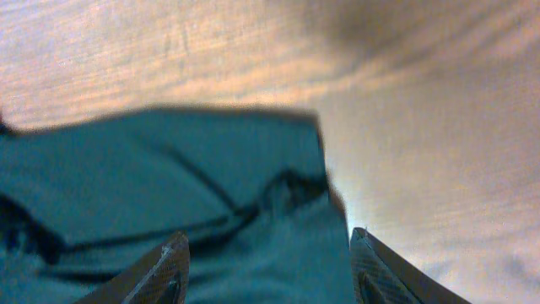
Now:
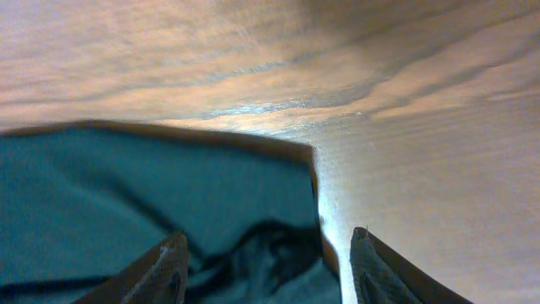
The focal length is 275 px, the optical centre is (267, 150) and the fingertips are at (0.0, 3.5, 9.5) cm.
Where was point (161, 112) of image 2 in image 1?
[208, 96]
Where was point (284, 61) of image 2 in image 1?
[294, 53]
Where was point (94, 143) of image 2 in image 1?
[160, 122]
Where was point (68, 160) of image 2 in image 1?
[141, 137]
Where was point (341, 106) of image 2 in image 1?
[336, 81]
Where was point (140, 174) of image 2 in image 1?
[192, 143]
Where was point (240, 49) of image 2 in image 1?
[263, 48]
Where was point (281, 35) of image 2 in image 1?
[291, 35]
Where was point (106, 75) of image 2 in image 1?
[170, 73]
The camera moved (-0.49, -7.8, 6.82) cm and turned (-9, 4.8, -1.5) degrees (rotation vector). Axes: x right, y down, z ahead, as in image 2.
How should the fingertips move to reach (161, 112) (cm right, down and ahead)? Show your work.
In image 1: (208, 96)
Lens distortion: small
Corrected for the turn = (208, 96) rotated by (9, -4.8, 1.5) degrees = (182, 46)
Disparity in y = 46 - 112 = -66 px
Pixels from centre = 46 - 150 = -104 px
Depth = (focal length · move down - pixels from centre · move ahead) / disparity = (275 · (-7.8) - (-104) · 6.82) / (-66) = (-2145 - (-709.28)) / (-66) = -1435.72 / (-66) = 21.8 cm
Right of the camera = (x - centre x) · depth / focal length = (161 - 267) · 21.8 / 275 = -8.4 cm
Down from the camera = (y - centre y) · depth / focal length = (112 - 150) · 21.8 / 275 = -3.0 cm
From the fingertips = (right, down, depth) - fingertips = (-8.4, -3.0, 21.8) - (0.0, 3.5, 9.5) = (-8.4, -6.5, 12.3) cm
Is that point where the fingertips would close? no
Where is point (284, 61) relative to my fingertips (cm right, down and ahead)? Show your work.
In image 1: (294, 53)
Lens distortion: small
Corrected for the turn = (294, 53) rotated by (9, -4.8, 1.5) degrees = (275, 2)
Disparity in y = 2 - 61 = -59 px
Pixels from centre = 2 - 150 = -148 px
Depth = (focal length · move down - pixels from centre · move ahead) / disparity = (275 · (-7.8) - (-148) · 6.82) / (-59) = (-2145 - (-1009.36)) / (-59) = -1135.64 / (-59) = 19.2 cm
Right of the camera = (x - centre x) · depth / focal length = (284 - 267) · 19.2 / 275 = 1.2 cm
Down from the camera = (y - centre y) · depth / focal length = (61 - 150) · 19.2 / 275 = -6.2 cm
From the fingertips = (right, down, depth) - fingertips = (1.2, -6.2, 19.2) - (0.0, 3.5, 9.5) = (1.2, -9.7, 9.7) cm
Is that point where the fingertips would close? no
